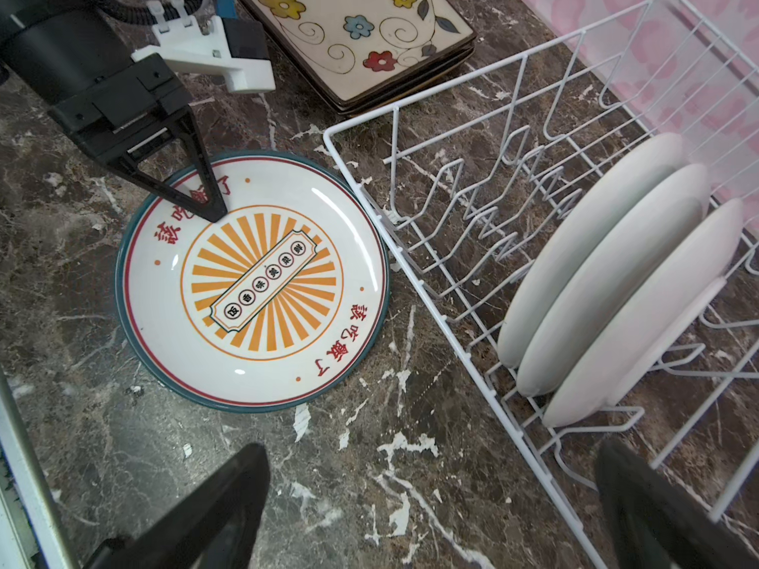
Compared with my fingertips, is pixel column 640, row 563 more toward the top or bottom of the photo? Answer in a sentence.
Pixel column 640, row 563 is closer to the bottom edge than the fingertips.

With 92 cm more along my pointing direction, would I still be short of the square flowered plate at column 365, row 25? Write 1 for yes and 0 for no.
0

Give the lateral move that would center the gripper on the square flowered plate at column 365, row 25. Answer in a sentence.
The lateral move that lines the hand up with the square flowered plate at column 365, row 25 is 7.3 cm left.

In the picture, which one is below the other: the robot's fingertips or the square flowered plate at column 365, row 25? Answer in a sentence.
The robot's fingertips appear below the square flowered plate at column 365, row 25 in the picture.

